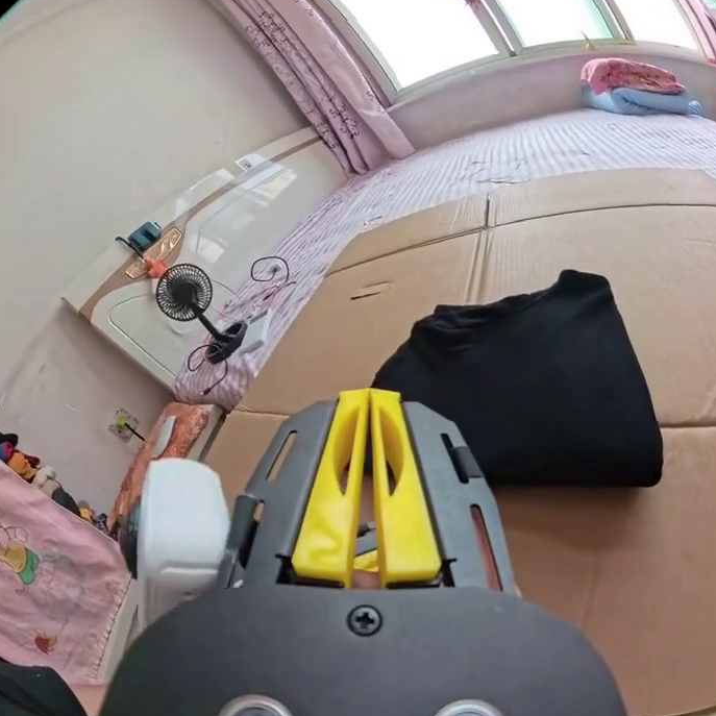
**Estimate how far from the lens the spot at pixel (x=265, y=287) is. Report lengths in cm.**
118.3 cm

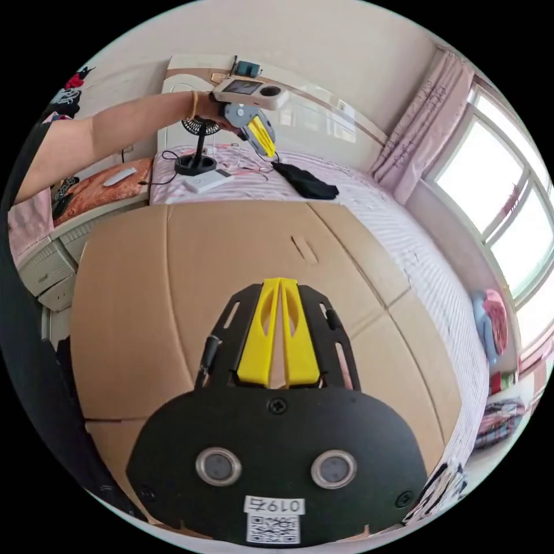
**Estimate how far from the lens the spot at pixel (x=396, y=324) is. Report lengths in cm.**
38.1 cm

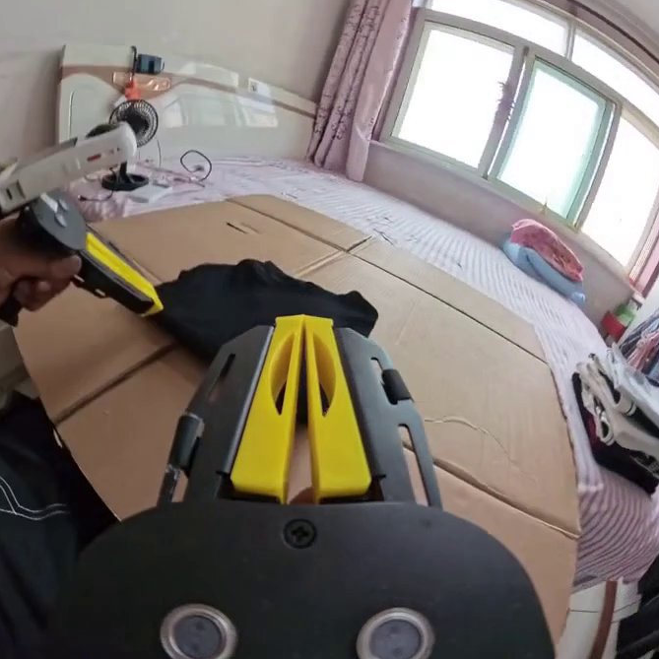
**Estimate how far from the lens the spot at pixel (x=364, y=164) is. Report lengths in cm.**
213.1 cm

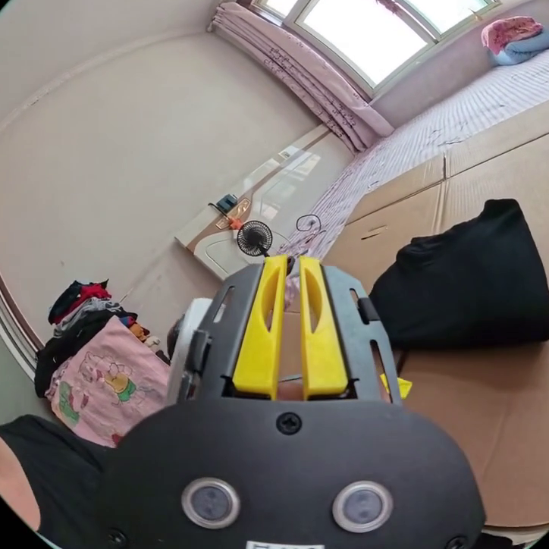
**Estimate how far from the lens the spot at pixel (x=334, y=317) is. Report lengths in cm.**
8.1 cm

